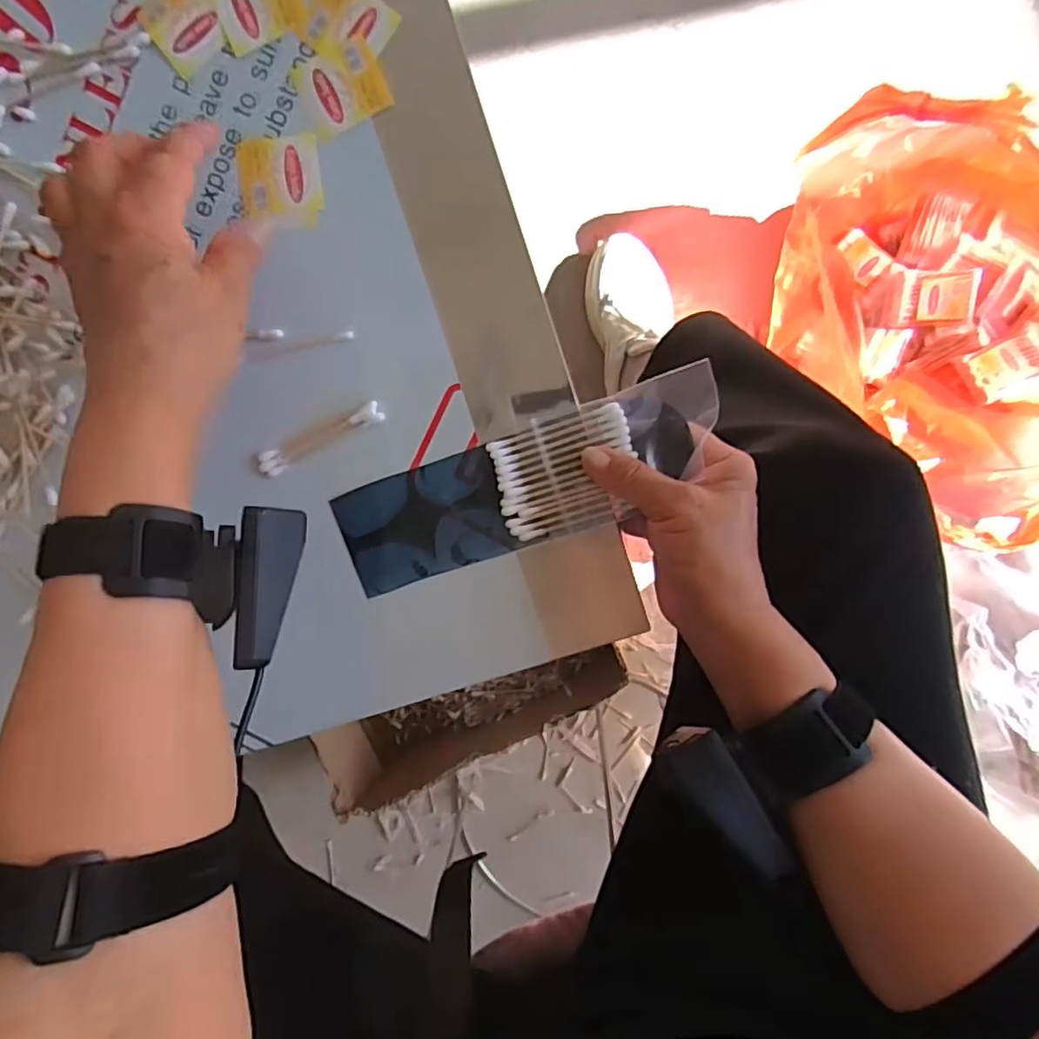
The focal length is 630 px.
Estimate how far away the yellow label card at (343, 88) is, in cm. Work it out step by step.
Edges: (302, 104), (380, 65)
Real span ~ 4.5 cm
Span in pixels = sqrt((380 - 302)**2 + (104 - 65)**2) = 87 px
Distance = focal length * real span / span in pixels = 630 * 4.5 / 87 = 32.6 cm
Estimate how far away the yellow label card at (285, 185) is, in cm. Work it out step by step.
Edges: (282, 137), (282, 224)
Real span ~ 4.6 cm
Span in pixels = 224 - 137 = 87 px
Distance = focal length * real span / span in pixels = 630 * 4.6 / 87 = 33.3 cm
